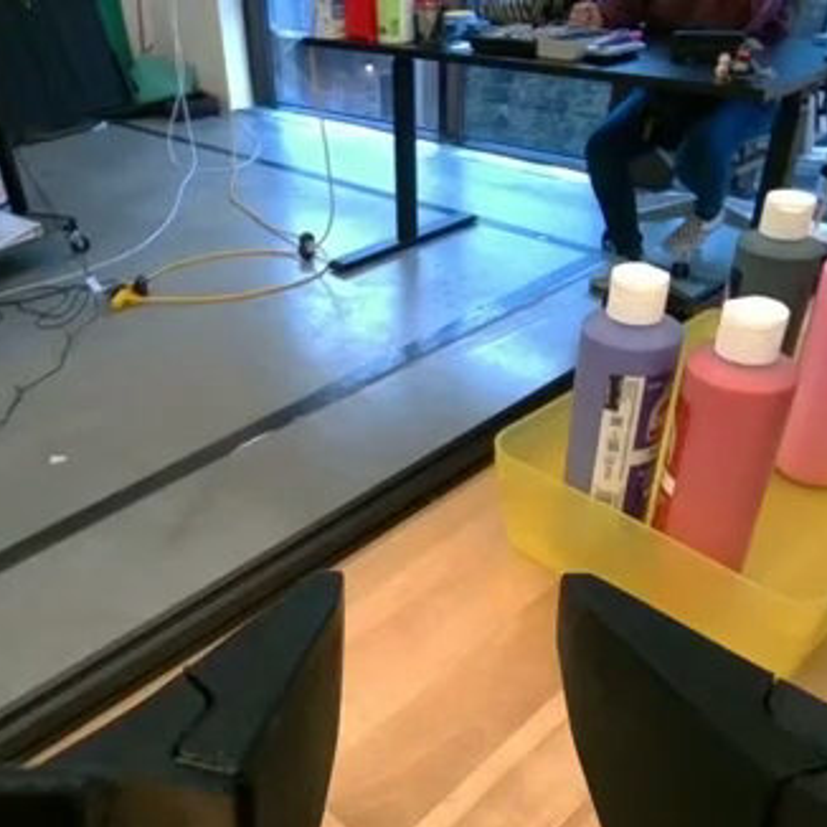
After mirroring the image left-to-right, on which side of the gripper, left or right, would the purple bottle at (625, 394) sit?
left

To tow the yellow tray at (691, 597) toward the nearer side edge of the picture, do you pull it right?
yes

